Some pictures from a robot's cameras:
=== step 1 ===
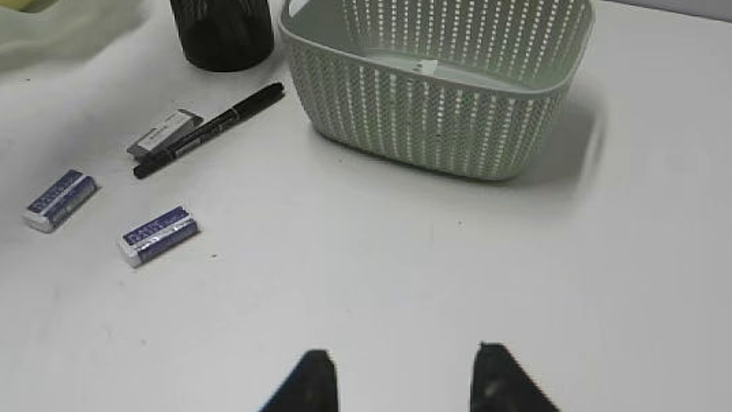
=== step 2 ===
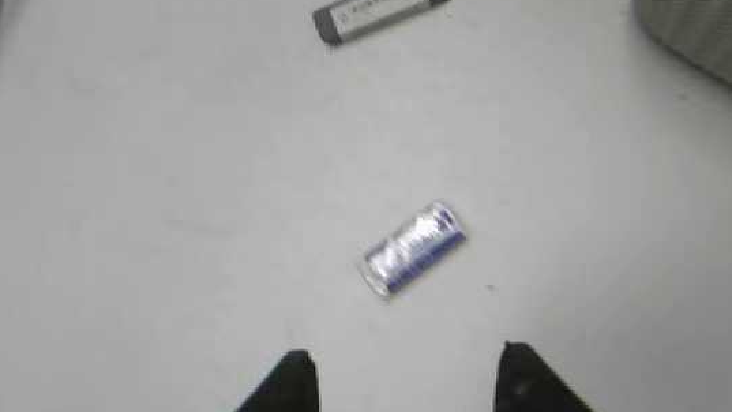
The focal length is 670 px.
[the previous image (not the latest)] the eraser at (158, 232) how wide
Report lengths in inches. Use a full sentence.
In reality, the eraser at (158, 232) is 0.8 inches wide.
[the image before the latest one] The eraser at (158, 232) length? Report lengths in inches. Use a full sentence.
The actual length of the eraser at (158, 232) is close to 1.9 inches.
